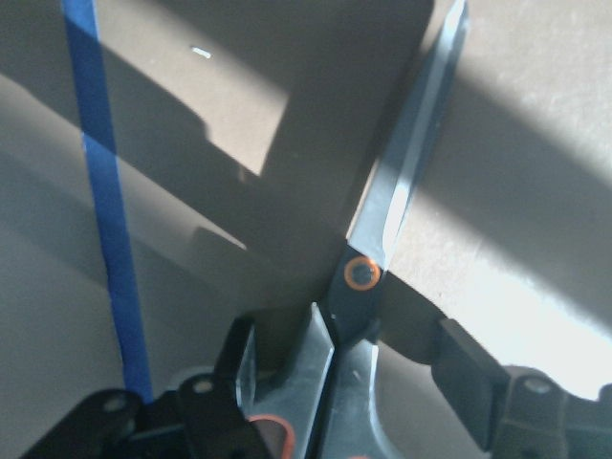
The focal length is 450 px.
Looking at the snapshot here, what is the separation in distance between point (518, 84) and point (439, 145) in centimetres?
2.7

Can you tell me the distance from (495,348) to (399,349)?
0.100 feet

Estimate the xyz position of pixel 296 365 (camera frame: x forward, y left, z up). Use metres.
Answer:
(0.136, 0.005, -0.042)

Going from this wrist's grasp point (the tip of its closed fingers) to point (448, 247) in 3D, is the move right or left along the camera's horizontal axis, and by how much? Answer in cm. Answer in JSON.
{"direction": "right", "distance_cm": 2.9}

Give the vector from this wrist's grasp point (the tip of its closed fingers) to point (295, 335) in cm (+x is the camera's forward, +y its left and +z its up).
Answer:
(-1.3, 1.7, 0.4)

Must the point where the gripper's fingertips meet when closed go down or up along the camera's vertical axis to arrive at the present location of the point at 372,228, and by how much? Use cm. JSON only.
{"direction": "up", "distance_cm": 3.9}

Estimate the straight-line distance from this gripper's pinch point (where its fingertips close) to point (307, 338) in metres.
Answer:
0.028

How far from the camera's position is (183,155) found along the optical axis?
13.6cm

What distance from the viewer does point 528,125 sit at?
5.01 inches

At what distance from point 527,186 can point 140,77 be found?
0.389 ft

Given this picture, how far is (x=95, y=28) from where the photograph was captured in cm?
13.0

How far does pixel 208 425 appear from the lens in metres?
0.084

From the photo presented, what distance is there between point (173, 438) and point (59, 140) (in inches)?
3.86

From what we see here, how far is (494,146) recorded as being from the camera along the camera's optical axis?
0.423 feet

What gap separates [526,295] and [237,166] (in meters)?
0.097

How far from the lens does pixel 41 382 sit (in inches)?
6.17

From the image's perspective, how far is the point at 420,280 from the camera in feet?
0.457

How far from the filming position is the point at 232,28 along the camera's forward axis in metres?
0.127

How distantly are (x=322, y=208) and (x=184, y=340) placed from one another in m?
0.065

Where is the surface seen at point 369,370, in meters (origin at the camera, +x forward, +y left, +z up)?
(0.136, -0.017, -0.043)

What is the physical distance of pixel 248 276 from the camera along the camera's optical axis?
14.3 centimetres

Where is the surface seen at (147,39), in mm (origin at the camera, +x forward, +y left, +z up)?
(130, 48, 55)
